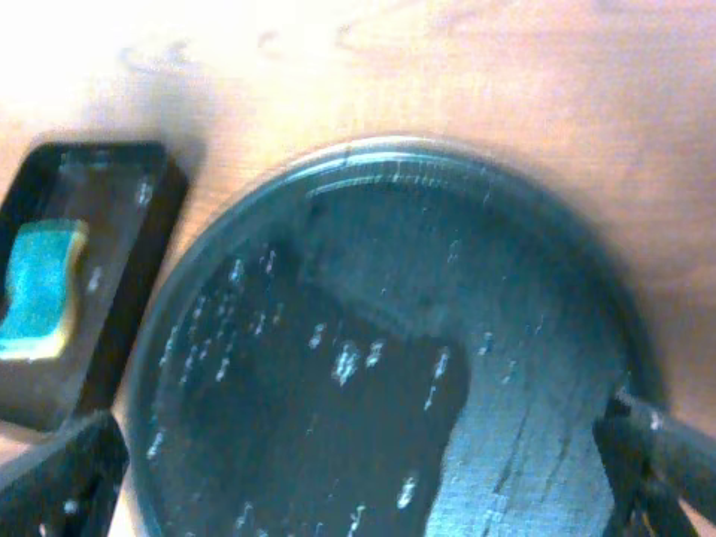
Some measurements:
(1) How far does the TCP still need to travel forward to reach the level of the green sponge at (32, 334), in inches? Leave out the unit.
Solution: 10.8
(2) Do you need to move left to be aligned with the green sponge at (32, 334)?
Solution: yes
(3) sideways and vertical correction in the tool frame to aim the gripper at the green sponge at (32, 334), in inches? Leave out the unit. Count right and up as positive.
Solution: [-10.7, -6.0]
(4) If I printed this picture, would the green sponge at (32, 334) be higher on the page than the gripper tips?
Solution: yes
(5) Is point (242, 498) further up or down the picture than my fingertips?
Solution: down
